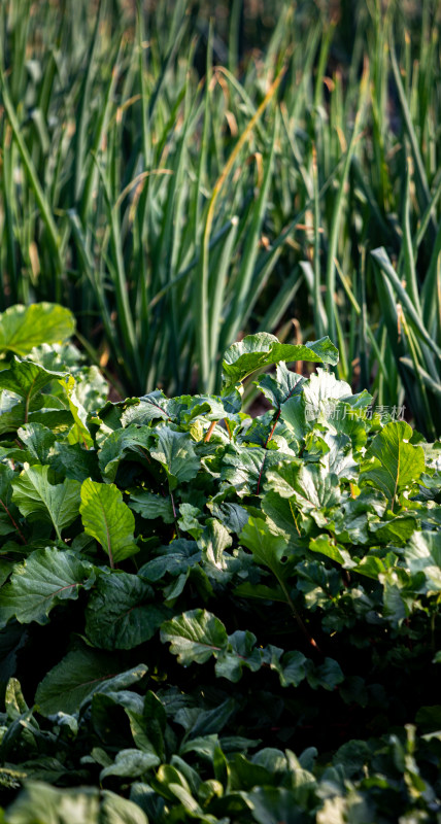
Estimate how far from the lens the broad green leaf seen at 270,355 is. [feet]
5.4
